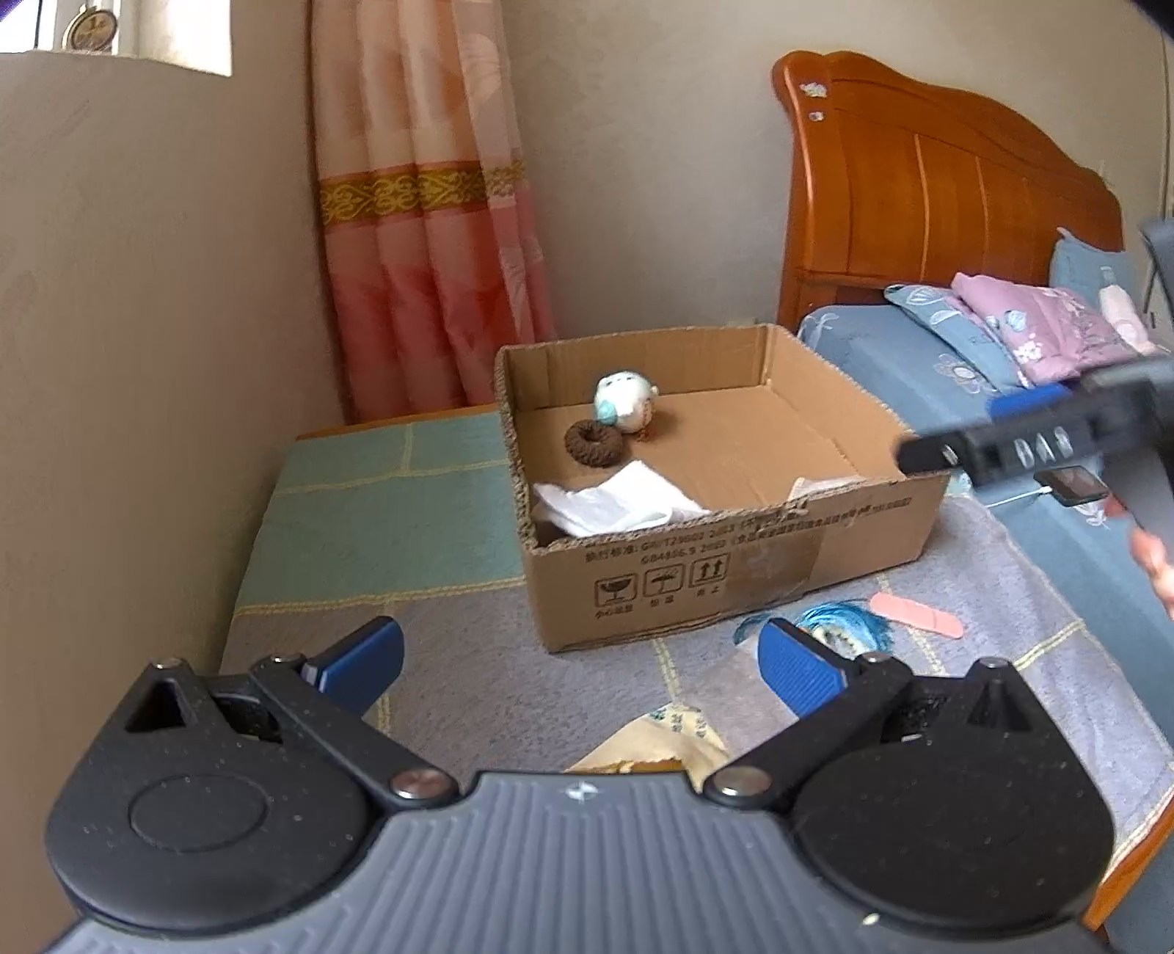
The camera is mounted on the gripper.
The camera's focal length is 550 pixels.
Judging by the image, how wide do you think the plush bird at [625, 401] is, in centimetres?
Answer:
Roughly 4.4 cm
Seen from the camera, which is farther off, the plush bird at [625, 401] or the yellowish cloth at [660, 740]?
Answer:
The plush bird
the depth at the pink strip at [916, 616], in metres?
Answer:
Roughly 0.284 m
